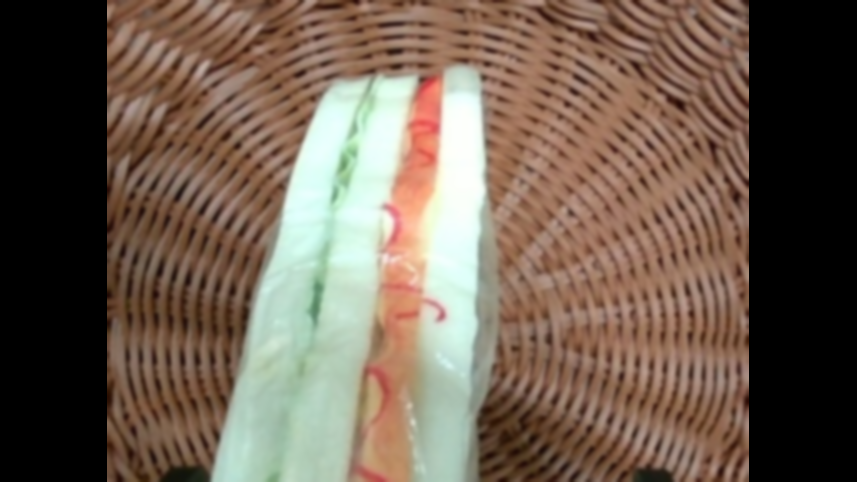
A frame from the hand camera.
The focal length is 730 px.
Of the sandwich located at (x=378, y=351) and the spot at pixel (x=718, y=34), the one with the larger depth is the spot at pixel (x=718, y=34).
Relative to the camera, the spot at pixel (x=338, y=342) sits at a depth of 5.9 in.
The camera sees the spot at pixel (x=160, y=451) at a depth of 9.8 in.
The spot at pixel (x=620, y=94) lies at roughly 9.2 in from the camera.
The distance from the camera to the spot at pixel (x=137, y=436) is 9.8 in.
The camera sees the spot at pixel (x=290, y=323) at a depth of 6.1 in.
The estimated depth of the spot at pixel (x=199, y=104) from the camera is 9.4 in.
